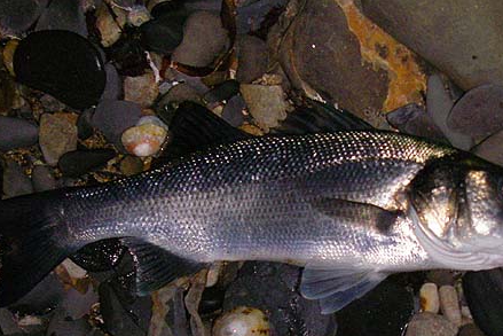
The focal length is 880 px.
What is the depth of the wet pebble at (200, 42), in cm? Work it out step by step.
Edges: (200, 11), (200, 67)
Physical size ≈ 4.9 cm
Apparent size = 67 - 11 = 56 px
Distance = focal length * physical size / apparent size = 880 * 4.9 / 56 = 77.0 cm
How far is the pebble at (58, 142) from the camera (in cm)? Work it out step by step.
Edges: (54, 112), (54, 166)
Physical size ≈ 4.5 cm
Apparent size = 166 - 112 = 54 px
Distance = focal length * physical size / apparent size = 880 * 4.5 / 54 = 73.3 cm
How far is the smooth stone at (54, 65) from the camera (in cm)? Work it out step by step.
Edges: (13, 70), (105, 70)
Physical size ≈ 7.8 cm
Apparent size = 105 - 13 = 92 px
Distance = focal length * physical size / apparent size = 880 * 7.8 / 92 = 74.6 cm
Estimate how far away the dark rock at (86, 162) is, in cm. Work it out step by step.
Edges: (58, 169), (114, 150)
Physical size ≈ 5.0 cm
Apparent size = sqrt((114 - 58)^2 + (169 - 150)^2) = 59 px
Distance = focal length * physical size / apparent size = 880 * 5.0 / 59 = 74.6 cm
